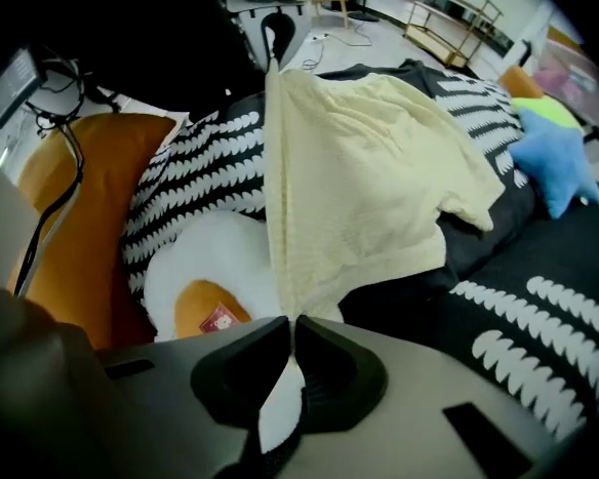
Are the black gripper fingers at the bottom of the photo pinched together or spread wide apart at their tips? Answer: Pinched together
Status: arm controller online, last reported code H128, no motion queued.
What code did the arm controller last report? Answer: H128
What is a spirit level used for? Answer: It is used to check whether a surface is perfectly horizontal or vertical.
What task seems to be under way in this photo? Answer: A pale yellow garment is being held by grippers, probably to fold or straighten it.
Find the depth of the white fried-egg plush located at [209, 277]. Answer in meters. Answer in a sentence. Answer: The camera's distance to the white fried-egg plush located at [209, 277] comes out to 0.180 m.
dist the point at [320, 126] to the white fried-egg plush located at [209, 277] (meters)? Answer in a sentence. Answer: Taking depth into account, the point at [320, 126] and the white fried-egg plush located at [209, 277] are 0.277 m apart.
Quick one: depth of the point at [181, 269] (meters)? Answer in a sentence. Answer: Along the camera's viewing axis, the point at [181, 269] is 0.188 m out.
So which is further, the point at [271, 323] or the point at [409, 194]? Answer in a sentence. Answer: Of the point at [271, 323] and the point at [409, 194], the one farther from the camera is the point at [409, 194].
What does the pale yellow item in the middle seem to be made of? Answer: Soft fabric
